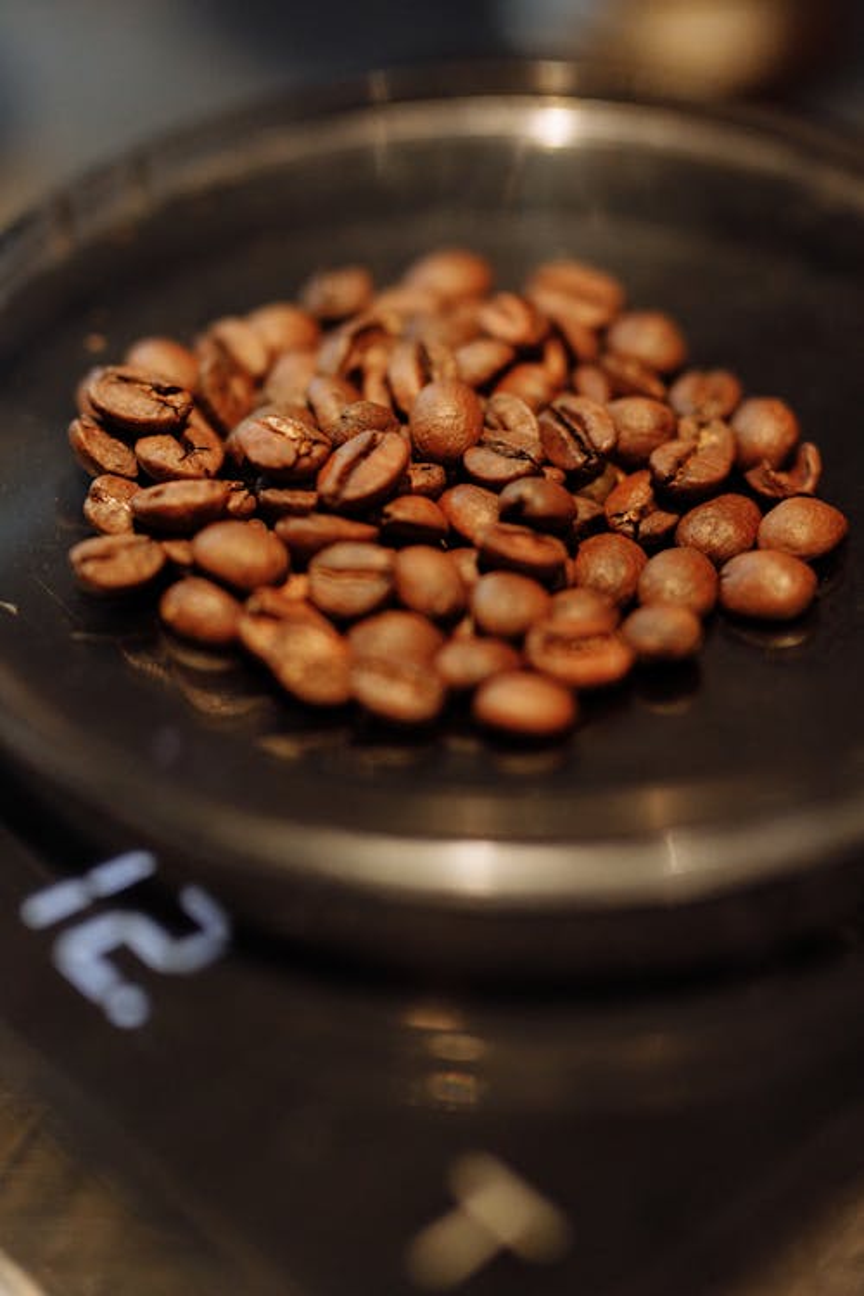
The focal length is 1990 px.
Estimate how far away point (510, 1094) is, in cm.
17.7
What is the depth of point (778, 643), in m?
0.20
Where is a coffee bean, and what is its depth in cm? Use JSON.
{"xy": [524, 705], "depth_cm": 18.5}
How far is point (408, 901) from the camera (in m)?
0.18
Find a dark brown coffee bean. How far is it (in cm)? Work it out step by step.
Location: (578, 654)
Edge pixels: (526, 640), (631, 667)
Apparent span = √((631 - 526)² + (667 - 640)²) = 108 px
Real span ≈ 1.0 cm
Depth = focal length · real span / apparent span = 1990 · 1.0 / 108 = 18.4 cm
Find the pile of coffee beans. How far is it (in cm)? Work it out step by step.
Location: (450, 491)
Edge pixels: (76, 457), (844, 519)
Apparent span = √((844 - 76)² + (519 - 457)²) = 770 px
Real span ≈ 8.0 cm
Depth = focal length · real span / apparent span = 1990 · 8.0 / 770 = 20.7 cm
